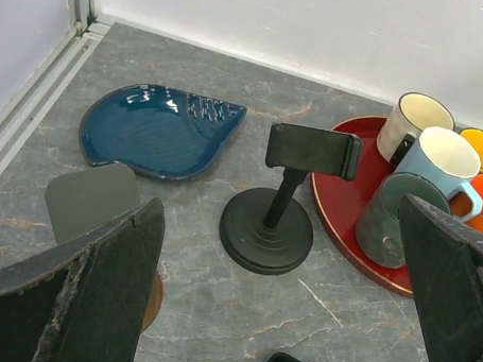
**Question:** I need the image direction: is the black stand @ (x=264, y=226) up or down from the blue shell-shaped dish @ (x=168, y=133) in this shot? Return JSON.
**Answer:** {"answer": "down"}

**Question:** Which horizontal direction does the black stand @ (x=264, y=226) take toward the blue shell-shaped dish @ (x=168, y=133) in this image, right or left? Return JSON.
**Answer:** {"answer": "left"}

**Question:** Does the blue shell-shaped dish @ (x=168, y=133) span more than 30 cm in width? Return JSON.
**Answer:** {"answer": false}

